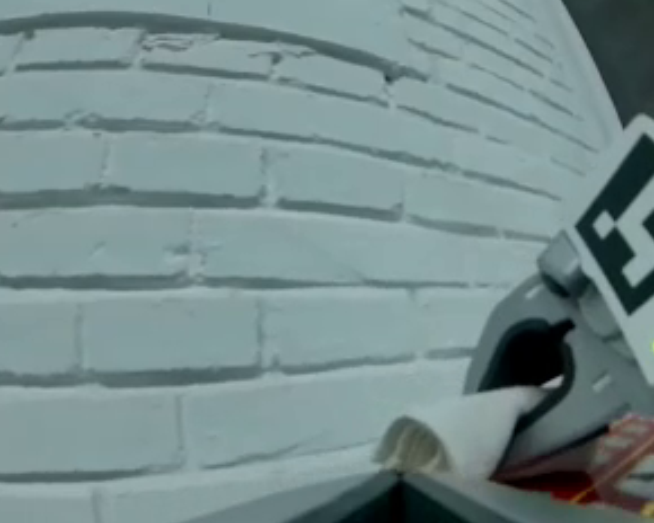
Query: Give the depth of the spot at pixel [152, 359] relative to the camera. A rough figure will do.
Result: About 21cm
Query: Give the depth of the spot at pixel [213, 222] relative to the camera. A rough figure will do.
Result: About 25cm
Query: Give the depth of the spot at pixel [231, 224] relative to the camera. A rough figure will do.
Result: About 26cm
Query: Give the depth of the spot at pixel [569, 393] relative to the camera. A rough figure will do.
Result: About 13cm
